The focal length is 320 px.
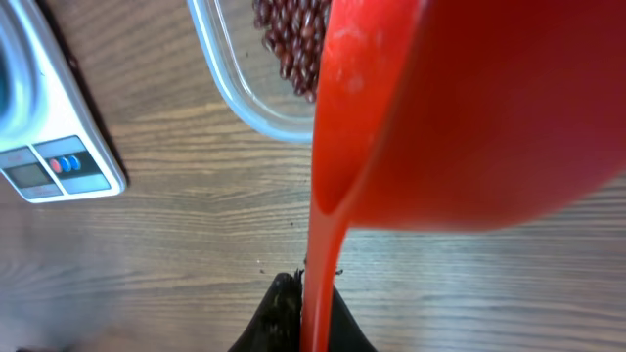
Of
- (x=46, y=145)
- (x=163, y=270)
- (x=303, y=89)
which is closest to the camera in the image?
(x=303, y=89)

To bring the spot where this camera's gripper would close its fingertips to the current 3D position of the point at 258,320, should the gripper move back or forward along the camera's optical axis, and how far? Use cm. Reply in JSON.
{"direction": "back", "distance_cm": 2.9}

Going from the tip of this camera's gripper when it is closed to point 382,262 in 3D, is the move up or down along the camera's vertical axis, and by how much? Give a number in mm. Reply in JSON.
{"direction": "down", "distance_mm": 32}

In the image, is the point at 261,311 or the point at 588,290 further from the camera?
the point at 588,290

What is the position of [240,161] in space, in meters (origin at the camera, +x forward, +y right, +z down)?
(0.248, -0.055, -0.010)

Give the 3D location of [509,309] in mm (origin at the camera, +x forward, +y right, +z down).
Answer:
(220, 139, 94)

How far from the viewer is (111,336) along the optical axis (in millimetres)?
440

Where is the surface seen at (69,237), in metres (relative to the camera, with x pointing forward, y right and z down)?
(0.373, -0.285, 0.074)

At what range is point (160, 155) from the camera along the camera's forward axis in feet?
0.898

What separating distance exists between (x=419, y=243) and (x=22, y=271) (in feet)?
1.786

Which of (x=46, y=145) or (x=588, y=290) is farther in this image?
(x=46, y=145)

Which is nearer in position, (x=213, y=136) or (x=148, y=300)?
(x=213, y=136)

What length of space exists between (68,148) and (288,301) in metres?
0.296

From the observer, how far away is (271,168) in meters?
0.241

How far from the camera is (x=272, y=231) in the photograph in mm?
265

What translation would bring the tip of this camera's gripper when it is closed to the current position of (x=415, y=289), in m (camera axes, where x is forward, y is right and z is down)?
(0.145, 0.080, 0.053)

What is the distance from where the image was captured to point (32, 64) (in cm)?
24.4

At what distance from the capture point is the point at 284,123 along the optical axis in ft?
0.471

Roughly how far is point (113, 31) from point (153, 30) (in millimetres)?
38

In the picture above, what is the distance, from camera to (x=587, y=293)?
19.8cm

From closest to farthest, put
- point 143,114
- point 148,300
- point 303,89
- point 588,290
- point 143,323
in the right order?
point 303,89 < point 588,290 < point 143,114 < point 148,300 < point 143,323

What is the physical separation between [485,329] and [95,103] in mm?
366

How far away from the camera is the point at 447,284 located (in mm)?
229

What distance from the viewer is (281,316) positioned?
6.7 centimetres

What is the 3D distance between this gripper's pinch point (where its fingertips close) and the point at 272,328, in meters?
0.033

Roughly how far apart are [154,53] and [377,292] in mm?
252

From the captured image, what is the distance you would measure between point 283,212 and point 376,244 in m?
0.076
